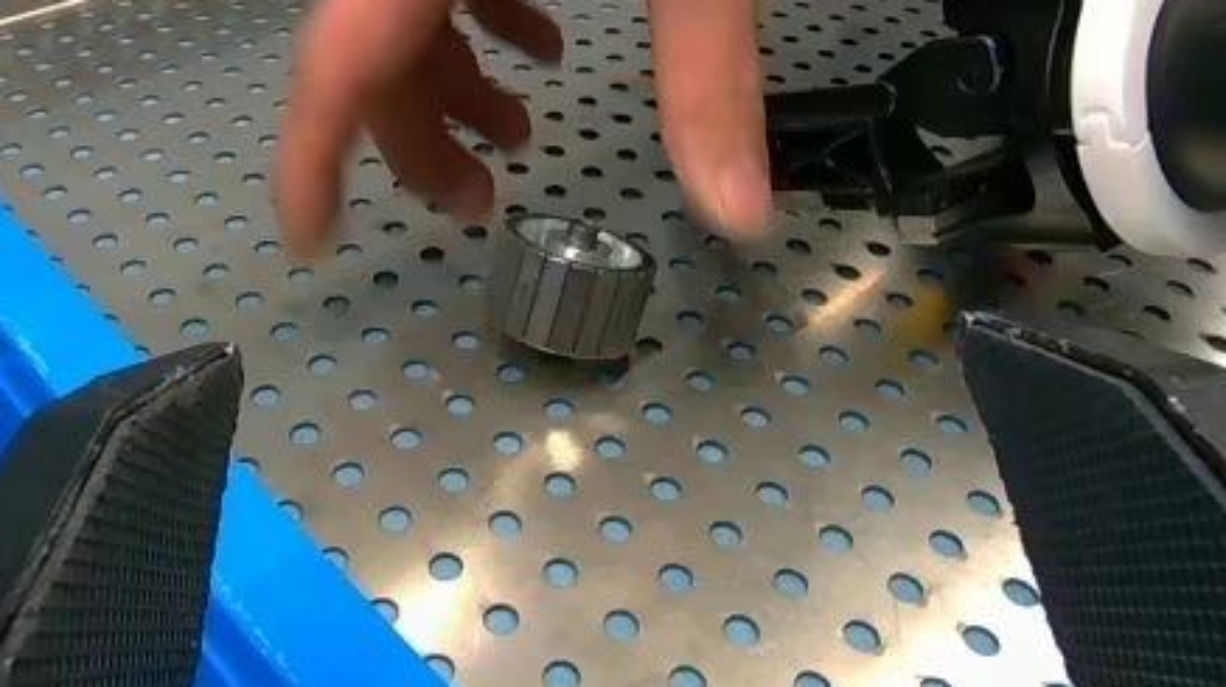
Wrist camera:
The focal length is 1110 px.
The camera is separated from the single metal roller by 25.1 cm.
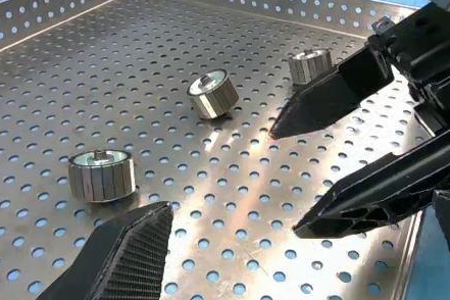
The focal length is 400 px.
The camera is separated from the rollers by 22.4 cm.
